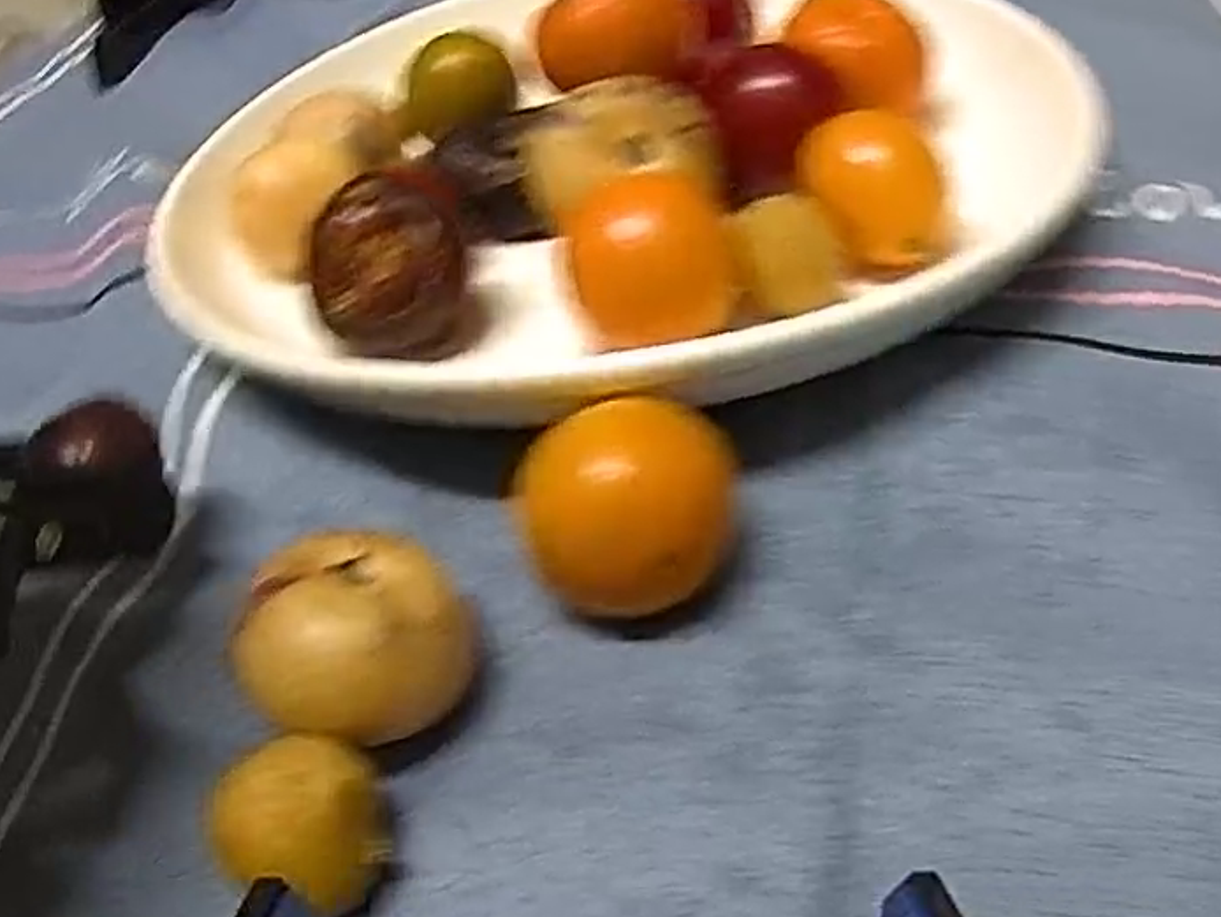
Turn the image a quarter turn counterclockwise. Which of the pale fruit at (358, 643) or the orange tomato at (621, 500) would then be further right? The pale fruit
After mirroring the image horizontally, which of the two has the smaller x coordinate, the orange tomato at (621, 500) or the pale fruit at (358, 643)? The orange tomato
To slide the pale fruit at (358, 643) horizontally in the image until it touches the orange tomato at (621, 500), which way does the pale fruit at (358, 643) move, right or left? Right
